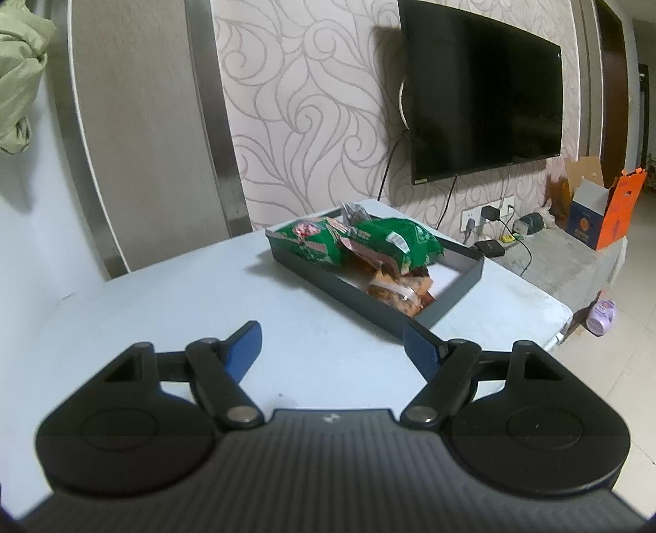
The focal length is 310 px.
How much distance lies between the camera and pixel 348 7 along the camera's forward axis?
1.949 feet

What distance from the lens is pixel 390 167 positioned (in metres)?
0.842

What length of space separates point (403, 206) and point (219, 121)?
59.4 cm

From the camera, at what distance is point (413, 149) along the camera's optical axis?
2.492ft

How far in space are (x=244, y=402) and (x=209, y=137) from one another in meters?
0.627

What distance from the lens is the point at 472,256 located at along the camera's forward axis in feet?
1.308

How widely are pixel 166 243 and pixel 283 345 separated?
458 millimetres

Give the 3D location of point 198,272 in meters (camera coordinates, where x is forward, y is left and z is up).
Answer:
(0.510, 0.240, -0.034)

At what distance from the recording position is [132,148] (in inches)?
20.30

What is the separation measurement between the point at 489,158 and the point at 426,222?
314 mm

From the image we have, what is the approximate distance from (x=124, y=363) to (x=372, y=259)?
342 millimetres

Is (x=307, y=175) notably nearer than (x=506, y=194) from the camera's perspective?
Yes

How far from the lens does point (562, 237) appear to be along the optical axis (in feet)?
3.569

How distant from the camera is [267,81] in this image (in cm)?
61.8

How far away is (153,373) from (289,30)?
75.9cm

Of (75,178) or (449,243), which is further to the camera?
(75,178)

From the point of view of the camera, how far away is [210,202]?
0.639 metres

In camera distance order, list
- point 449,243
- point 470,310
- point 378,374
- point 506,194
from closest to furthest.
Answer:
point 378,374, point 470,310, point 449,243, point 506,194

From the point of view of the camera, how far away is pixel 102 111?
0.450 m

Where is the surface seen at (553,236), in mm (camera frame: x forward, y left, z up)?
(1101, -993, 74)

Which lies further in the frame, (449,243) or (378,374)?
(449,243)

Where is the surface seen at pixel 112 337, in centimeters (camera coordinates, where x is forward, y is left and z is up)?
(36.3, 33.7, -12.9)

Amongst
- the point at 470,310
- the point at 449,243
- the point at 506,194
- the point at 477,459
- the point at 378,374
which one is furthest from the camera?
the point at 506,194
